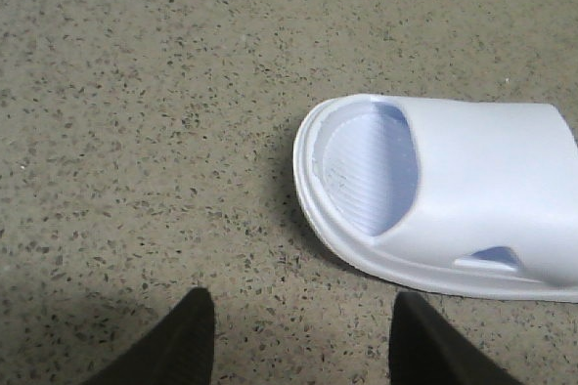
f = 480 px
Operator: How far are you from the slipper seen at [449, 196]? Measure from the fingertips.
A. 26.5 centimeters
B. 6.3 centimeters
C. 10.2 centimeters
D. 16.4 centimeters
Robot: C
